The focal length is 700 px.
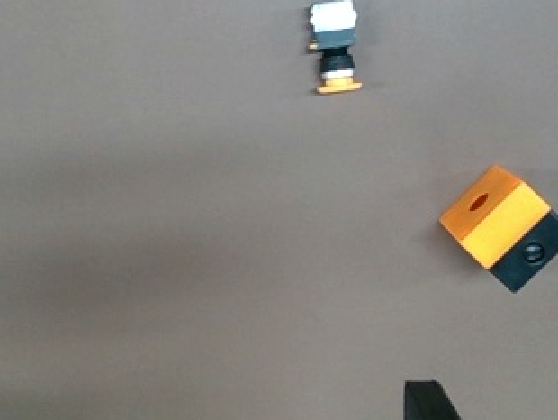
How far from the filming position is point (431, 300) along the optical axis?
2.197 feet

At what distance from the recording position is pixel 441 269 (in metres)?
0.662

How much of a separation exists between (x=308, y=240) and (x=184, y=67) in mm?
195

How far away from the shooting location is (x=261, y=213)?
2.118 feet

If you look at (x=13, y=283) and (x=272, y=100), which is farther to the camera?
(x=13, y=283)

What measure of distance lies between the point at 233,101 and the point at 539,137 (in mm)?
276

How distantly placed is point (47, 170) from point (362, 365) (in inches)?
13.73

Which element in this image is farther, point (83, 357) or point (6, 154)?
point (83, 357)

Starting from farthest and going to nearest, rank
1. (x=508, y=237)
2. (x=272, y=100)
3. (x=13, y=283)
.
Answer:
(x=13, y=283), (x=272, y=100), (x=508, y=237)

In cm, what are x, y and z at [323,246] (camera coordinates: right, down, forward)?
(4.0, 3.2, 65.4)

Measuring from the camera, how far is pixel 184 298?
26.21 inches

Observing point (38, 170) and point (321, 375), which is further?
point (321, 375)

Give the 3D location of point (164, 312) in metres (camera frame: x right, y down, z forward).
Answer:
(-0.109, 0.096, 0.669)

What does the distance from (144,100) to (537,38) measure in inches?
13.80

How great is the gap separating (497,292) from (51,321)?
1.386 ft

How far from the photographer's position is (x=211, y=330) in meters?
0.675

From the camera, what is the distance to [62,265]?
0.655m

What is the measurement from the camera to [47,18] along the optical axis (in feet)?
1.955

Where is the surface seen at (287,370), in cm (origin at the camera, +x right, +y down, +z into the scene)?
(0.7, 15.2, 68.7)

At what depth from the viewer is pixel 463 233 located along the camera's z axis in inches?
23.26

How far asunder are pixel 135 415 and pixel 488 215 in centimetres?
38.7

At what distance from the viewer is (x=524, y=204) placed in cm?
57.1

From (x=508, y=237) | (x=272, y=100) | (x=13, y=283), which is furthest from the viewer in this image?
(x=13, y=283)
